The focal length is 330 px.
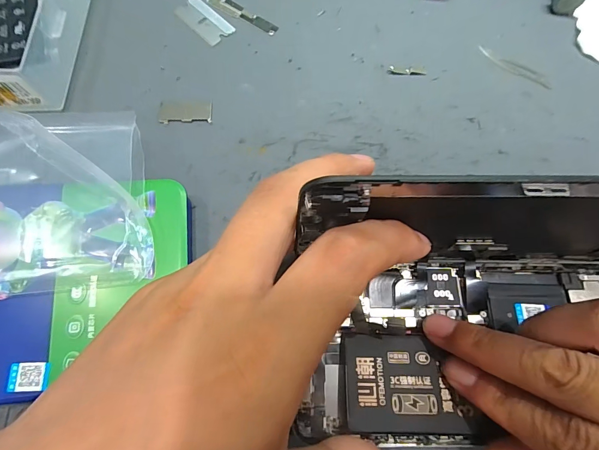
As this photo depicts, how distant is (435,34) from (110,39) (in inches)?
7.86

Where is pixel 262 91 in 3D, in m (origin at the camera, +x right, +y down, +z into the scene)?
(-0.021, -0.077, 0.190)

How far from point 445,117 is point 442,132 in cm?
1.1

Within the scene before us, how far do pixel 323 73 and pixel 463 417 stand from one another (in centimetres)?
18.7

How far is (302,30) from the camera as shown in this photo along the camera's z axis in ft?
0.683

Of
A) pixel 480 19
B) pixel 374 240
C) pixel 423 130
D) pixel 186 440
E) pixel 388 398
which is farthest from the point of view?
pixel 480 19

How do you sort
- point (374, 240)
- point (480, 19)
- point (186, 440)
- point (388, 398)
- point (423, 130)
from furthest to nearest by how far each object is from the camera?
point (480, 19) > point (423, 130) > point (388, 398) > point (374, 240) > point (186, 440)

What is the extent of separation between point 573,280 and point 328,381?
12.6 cm

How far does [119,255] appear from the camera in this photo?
13.4cm

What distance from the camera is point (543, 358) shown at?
4.34 inches

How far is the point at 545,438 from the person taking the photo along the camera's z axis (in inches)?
4.16

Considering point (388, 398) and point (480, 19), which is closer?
point (388, 398)

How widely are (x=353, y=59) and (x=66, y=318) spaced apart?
202 mm

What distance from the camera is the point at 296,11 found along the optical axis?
213mm

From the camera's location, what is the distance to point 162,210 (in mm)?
145

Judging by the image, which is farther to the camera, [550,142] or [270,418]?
[550,142]

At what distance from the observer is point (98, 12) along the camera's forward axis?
20.3cm

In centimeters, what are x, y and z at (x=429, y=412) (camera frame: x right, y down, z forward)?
(5.2, 7.6, 13.1)

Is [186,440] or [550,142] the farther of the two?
[550,142]

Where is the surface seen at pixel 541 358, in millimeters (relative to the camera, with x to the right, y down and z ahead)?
(81, 45, 110)

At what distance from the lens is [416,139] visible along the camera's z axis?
18.6 centimetres

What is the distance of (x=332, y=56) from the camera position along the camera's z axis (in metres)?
0.202

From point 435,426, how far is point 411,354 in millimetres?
28
